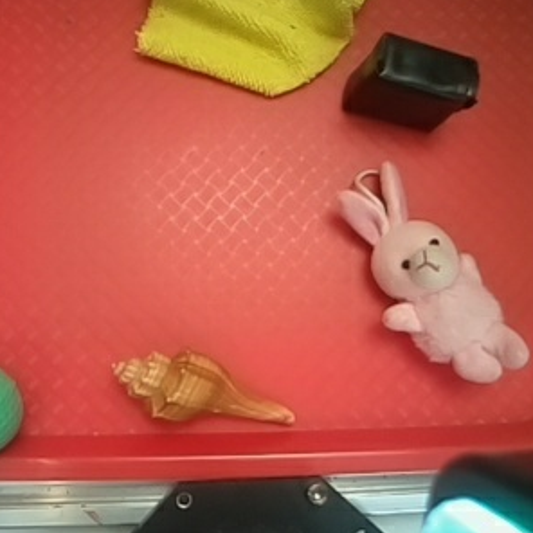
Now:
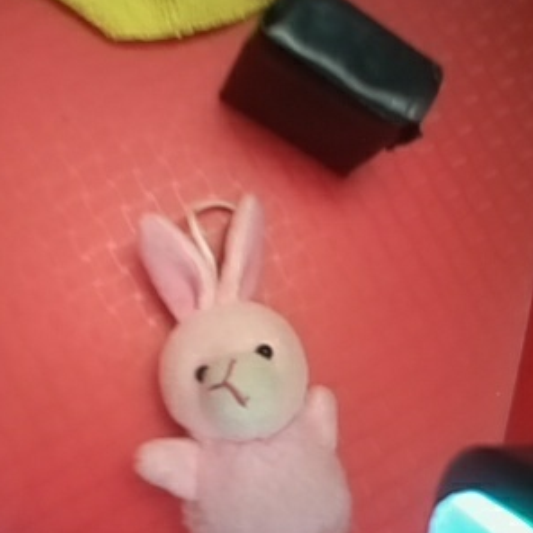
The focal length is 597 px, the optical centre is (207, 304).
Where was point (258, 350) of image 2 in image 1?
[431, 242]
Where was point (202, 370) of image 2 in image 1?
[405, 262]
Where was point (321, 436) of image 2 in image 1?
[473, 278]
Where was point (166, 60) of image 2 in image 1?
[305, 97]
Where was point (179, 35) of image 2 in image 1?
[308, 80]
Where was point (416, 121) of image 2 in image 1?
[473, 96]
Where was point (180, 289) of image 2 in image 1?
[370, 226]
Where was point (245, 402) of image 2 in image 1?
[438, 269]
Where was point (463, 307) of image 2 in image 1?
[522, 184]
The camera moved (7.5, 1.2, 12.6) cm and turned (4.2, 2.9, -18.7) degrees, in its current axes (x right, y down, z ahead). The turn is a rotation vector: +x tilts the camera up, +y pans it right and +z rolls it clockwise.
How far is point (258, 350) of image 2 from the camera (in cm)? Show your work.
In image 1: (431, 242)
Lens distortion: small
Corrected for the turn = (431, 242) rotated by (-4.2, -2.9, 18.7) degrees = (398, 355)
Shift in x = 398 − 258 = 140 px
Pixels from centre = 398 − 207 = 191 px
Depth = (focal length × move right − pixels from centre × move ahead) ÷ shift = (597 × 7.5 − 191 × 12.6) ÷ 140 = (4477.5 − 2406.6) ÷ 140 = 2070.9 ÷ 140 = 14.8 cm
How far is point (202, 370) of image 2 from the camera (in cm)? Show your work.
In image 1: (405, 262)
Lens distortion: small
Corrected for the turn = (405, 262) rotated by (-4.2, -2.9, 18.7) degrees = (369, 365)
Shift in x = 369 − 202 = 167 px
Pixels from centre = 369 − 207 = 162 px
Depth = (focal length × move right − pixels from centre × move ahead) ÷ shift = (597 × 7.5 − 162 × 12.6) ÷ 167 = (4477.5 − 2041.2) ÷ 167 = 2436.3 ÷ 167 = 14.6 cm
